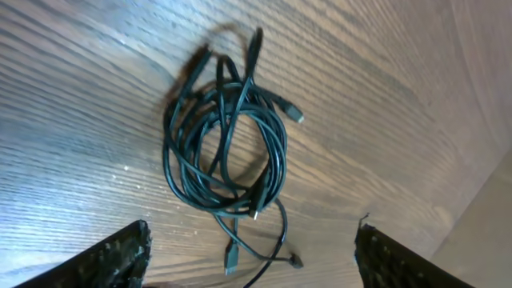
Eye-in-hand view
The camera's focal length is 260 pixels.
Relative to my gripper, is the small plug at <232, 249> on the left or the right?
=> Left.
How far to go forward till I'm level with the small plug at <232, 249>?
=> Approximately 5.1 in.
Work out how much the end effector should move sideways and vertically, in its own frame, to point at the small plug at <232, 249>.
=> Left 1.0 in, down 6.0 in.
